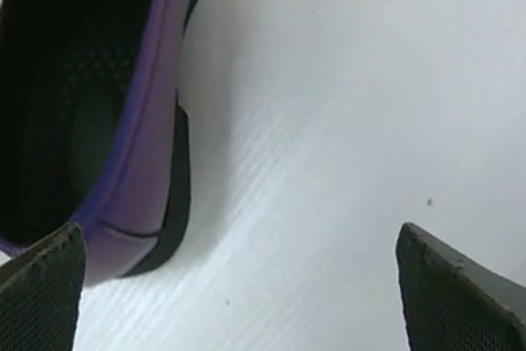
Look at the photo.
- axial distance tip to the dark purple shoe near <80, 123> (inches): 4.9
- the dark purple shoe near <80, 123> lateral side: left
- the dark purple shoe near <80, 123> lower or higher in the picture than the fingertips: higher
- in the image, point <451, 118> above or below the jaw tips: above
